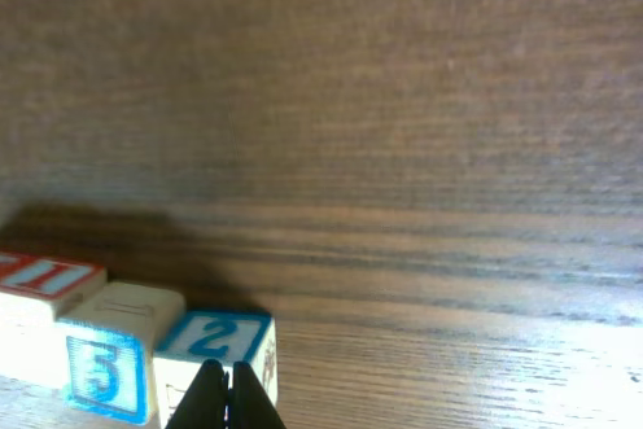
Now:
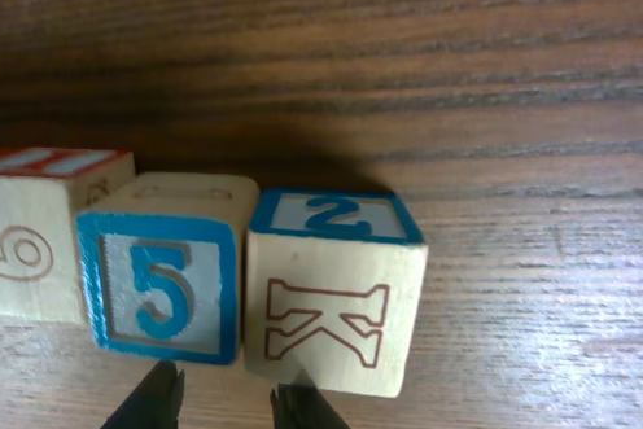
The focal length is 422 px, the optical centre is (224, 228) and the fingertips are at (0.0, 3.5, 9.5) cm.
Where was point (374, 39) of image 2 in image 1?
[252, 216]
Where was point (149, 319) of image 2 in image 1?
[95, 389]
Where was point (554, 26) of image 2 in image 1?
[361, 222]
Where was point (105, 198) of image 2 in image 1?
[78, 307]
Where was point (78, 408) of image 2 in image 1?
out of view
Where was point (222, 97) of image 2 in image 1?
[161, 241]
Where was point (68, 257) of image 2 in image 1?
[49, 345]
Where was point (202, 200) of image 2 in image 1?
[135, 316]
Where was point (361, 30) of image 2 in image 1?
[244, 210]
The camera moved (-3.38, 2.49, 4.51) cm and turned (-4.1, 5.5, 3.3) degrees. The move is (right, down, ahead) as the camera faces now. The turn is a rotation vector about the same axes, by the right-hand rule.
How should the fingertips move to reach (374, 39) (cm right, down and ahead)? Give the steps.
Match in image 1: (252, 216)
Lens distortion: small
Corrected for the turn = (252, 216) rotated by (4.1, -5.5, -3.3) degrees = (210, 185)
Parallax in x = 210 - 374 = -164 px
Pixels from centre = 210 - 224 = -14 px
Depth = (focal length * move right - pixels from centre * move ahead) / parallax = (422 * (-3.38) - (-14) * 4.51) / (-164) = (-1426.36 - (-63.14)) / (-164) = -1363.22 / (-164) = 8.3 cm
Right of the camera = (x - centre x) * depth / focal length = (374 - 224) * 8.3 / 422 = 3.0 cm
Down from the camera = (y - centre y) * depth / focal length = (39 - 228) * 8.3 / 422 = -3.7 cm
From the fingertips = (right, down, depth) - fingertips = (3.0, -3.7, 8.3) - (0.0, 3.5, 9.5) = (3.0, -7.2, -1.2) cm
Between the fingers? no
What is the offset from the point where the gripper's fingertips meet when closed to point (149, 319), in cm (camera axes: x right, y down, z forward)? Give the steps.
Match in image 1: (95, 389)
Lens distortion: small
Corrected for the turn = (95, 389) rotated by (4.1, -5.5, -3.3) degrees = (62, 368)
Parallax in x = 62 - 149 = -87 px
Pixels from centre = 62 - 224 = -162 px
Depth = (focal length * move right - pixels from centre * move ahead) / parallax = (422 * (-3.38) - (-162) * 4.51) / (-87) = (-1426.36 - (-730.62)) / (-87) = -695.74 / (-87) = 8.0 cm
Right of the camera = (x - centre x) * depth / focal length = (149 - 224) * 8.0 / 422 = -1.4 cm
Down from the camera = (y - centre y) * depth / focal length = (319 - 228) * 8.0 / 422 = 1.7 cm
From the fingertips = (right, down, depth) - fingertips = (-1.4, 1.7, 8.0) - (0.0, 3.5, 9.5) = (-1.4, -1.8, -1.5) cm
Between the fingers? no
